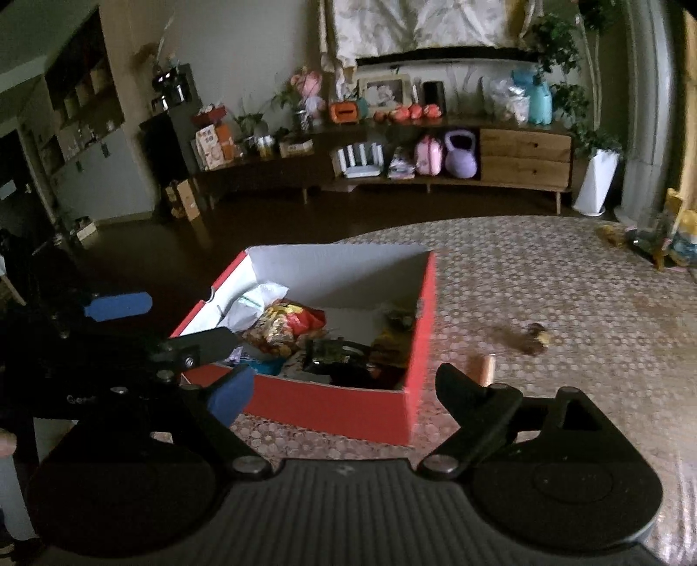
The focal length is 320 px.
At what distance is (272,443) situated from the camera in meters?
0.337

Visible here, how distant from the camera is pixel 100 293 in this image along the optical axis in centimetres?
19.7

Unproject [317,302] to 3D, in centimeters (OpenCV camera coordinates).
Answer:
(-4.2, 1.8, 50.1)

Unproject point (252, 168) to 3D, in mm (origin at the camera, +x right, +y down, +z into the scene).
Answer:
(-619, -819, 2016)

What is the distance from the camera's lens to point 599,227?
0.537 metres

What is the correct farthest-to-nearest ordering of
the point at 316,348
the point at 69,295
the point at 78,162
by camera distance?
the point at 78,162 → the point at 316,348 → the point at 69,295

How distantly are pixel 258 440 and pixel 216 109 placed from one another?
8.083ft

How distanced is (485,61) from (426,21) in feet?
1.371

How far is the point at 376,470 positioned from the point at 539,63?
189.9 centimetres

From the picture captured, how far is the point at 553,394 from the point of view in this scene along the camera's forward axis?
12.12 inches

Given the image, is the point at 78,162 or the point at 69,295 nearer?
the point at 69,295

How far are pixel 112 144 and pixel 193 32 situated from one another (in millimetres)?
1303

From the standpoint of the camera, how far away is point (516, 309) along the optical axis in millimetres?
425

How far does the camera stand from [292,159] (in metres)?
1.876

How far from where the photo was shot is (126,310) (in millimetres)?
215

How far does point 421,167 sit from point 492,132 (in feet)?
1.469

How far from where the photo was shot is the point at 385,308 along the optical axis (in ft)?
1.409

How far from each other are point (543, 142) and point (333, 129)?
116.7cm

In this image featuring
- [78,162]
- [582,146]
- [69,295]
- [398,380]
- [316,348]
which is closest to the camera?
[69,295]

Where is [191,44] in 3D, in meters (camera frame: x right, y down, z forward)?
(-1.186, -1.904, 1.767)

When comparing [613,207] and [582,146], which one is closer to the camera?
[582,146]

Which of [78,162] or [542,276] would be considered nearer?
[542,276]

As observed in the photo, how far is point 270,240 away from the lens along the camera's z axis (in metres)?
1.811
